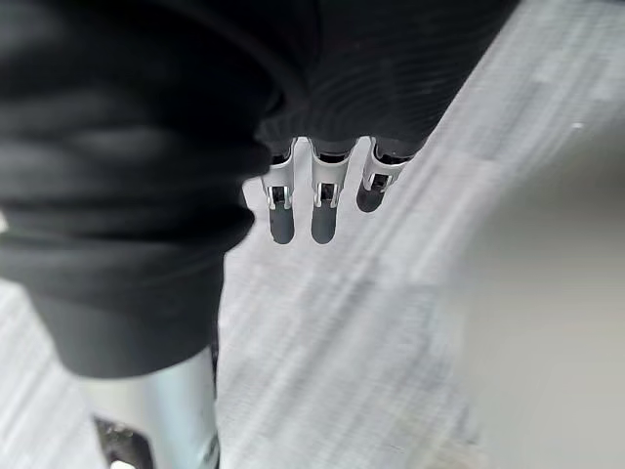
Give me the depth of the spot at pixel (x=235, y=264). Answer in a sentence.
I'd say 0.734 meters.
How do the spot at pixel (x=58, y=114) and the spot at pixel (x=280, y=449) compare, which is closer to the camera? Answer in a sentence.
The spot at pixel (x=58, y=114) is nearer.
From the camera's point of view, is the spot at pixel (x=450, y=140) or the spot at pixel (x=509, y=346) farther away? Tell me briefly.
The spot at pixel (x=450, y=140).
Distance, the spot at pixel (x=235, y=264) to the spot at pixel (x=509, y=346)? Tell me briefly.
Around 0.576 meters, point to point.
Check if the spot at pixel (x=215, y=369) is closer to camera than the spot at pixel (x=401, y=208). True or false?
true
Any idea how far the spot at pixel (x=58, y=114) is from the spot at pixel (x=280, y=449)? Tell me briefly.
Approximately 0.680 meters.
